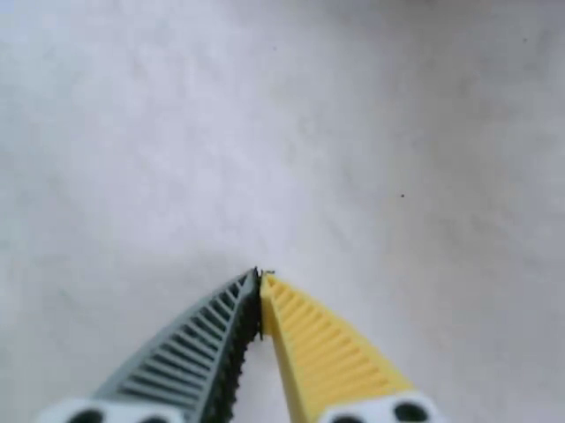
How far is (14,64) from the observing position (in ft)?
0.462

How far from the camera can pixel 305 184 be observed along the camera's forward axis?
0.450ft

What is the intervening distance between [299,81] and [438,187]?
60mm

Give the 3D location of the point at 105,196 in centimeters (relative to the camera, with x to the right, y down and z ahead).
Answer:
(-5.8, -0.3, 13.9)

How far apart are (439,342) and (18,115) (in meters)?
0.164

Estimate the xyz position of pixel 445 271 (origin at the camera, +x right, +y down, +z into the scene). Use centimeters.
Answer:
(5.7, 2.2, 13.5)

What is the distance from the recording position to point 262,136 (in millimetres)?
138

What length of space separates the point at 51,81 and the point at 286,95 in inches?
3.24

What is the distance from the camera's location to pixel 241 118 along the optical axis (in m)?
0.139

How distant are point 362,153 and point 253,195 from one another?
40mm

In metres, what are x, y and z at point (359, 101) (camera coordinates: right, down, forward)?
(0.029, -0.036, 0.138)

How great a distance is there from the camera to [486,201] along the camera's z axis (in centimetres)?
13.6

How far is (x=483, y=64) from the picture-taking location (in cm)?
13.7

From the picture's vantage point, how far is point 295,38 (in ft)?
0.457

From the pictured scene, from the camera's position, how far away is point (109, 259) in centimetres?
13.8

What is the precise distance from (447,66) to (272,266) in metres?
0.091

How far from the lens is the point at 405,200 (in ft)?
0.447

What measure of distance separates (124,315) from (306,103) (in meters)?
0.096
